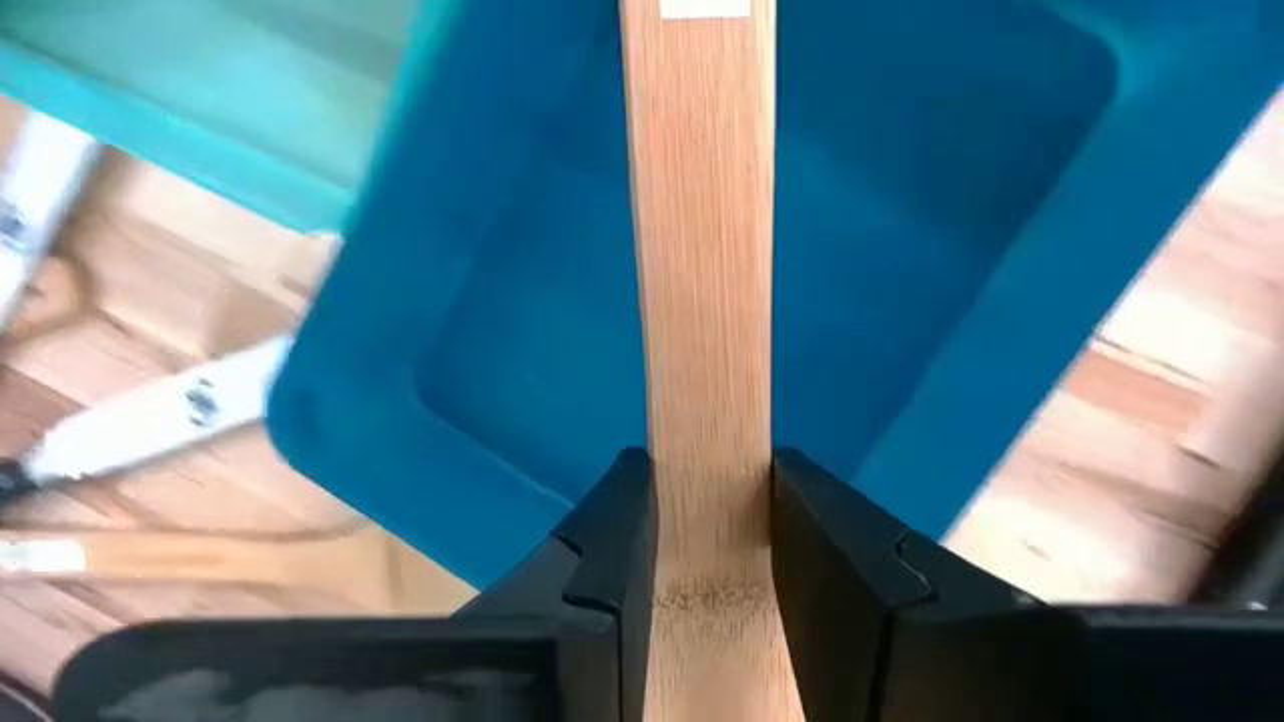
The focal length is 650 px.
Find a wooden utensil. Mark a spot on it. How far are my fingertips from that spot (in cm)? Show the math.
Where the fingertips would meet: at (718, 473), depth ~ 10.9 cm
Wooden utensil: at (697, 43), depth ~ 8.3 cm
Ahead = object depth - fingertip depth = 8.3 - 10.9 = -2.6 cm
Right of the fingertips ~ -0.5 cm
Down from the fingertips ~ -5.9 cm
Distance = sqrt(ahead**2 + right**2 + down**2) = sqrt((-2.6)**2 + (-0.5)**2 + (-5.9)**2) = 6.5 cm
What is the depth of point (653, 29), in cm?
8.2
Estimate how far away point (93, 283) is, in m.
0.269
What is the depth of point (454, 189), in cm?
21.8
